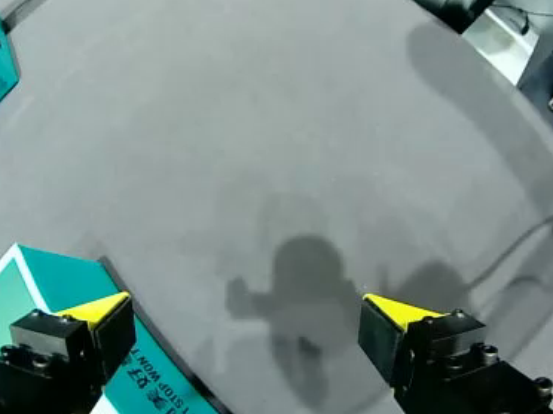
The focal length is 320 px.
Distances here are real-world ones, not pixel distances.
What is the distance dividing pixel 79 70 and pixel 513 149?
2.188 ft

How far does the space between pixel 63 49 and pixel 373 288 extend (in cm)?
60.5

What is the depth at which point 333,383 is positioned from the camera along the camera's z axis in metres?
0.290

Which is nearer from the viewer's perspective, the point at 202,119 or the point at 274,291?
the point at 274,291

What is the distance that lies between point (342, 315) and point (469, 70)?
1.293 feet

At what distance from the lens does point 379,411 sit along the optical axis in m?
0.279

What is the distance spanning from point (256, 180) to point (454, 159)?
0.810 feet

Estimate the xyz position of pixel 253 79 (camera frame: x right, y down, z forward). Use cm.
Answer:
(-2.9, -16.2, 37.7)

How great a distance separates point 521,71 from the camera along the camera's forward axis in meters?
0.636

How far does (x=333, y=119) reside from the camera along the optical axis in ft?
1.184

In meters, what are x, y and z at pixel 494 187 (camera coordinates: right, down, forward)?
(0.283, -0.020, 0.337)

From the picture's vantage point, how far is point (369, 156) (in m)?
0.349

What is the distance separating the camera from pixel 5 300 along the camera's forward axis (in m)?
0.175

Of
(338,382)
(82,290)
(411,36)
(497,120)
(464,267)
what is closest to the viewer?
(82,290)

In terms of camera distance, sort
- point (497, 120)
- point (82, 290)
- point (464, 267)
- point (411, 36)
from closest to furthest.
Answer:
point (82, 290), point (464, 267), point (497, 120), point (411, 36)

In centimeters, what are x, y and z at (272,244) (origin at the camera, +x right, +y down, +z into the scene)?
(-0.4, 3.9, 32.7)

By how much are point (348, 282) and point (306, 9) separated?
38.9cm

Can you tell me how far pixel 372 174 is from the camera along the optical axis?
34.4 centimetres

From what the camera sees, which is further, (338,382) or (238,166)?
(238,166)

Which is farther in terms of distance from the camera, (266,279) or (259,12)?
(259,12)

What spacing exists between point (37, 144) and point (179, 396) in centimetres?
39.4

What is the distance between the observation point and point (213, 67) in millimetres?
383

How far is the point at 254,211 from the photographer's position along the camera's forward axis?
33.6cm
